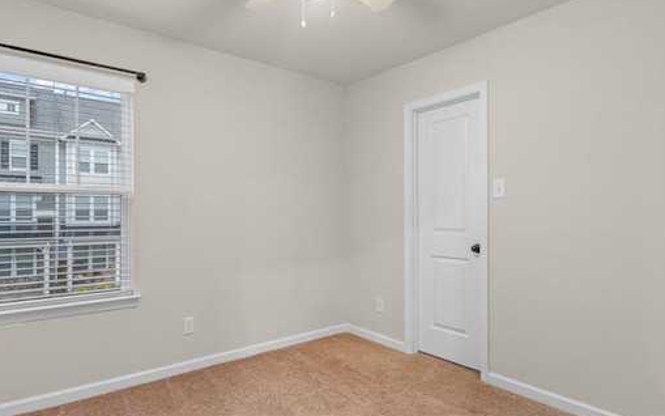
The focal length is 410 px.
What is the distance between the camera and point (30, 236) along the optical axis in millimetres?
2436

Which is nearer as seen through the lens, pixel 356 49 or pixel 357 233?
pixel 356 49

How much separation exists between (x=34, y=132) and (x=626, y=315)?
3.54 metres

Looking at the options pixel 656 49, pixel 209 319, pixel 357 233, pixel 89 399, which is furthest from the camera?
pixel 357 233

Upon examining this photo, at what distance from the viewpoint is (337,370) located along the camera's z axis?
3020 mm

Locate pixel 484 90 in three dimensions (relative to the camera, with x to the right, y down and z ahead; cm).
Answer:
(106, -81, 288)

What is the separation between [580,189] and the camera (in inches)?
94.1

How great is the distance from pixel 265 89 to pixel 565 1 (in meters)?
2.22

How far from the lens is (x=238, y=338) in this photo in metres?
3.28

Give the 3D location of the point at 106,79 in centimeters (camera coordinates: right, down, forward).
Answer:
(-148, -84, 269)

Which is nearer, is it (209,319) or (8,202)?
(8,202)

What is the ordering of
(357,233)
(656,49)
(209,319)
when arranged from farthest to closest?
(357,233) > (209,319) > (656,49)

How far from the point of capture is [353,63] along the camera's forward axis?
136 inches

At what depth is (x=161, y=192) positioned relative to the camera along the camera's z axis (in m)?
2.92

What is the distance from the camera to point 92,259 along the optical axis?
268 cm

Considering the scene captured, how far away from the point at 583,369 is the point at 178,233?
276 centimetres

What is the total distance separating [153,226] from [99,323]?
71 centimetres

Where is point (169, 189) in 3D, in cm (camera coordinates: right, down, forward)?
(-118, -14, 296)

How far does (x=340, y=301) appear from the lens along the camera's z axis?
4.00 m

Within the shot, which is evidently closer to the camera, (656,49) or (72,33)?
(656,49)

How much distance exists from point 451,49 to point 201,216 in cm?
227

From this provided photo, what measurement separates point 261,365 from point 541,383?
6.35 feet

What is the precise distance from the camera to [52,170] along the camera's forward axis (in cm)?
252
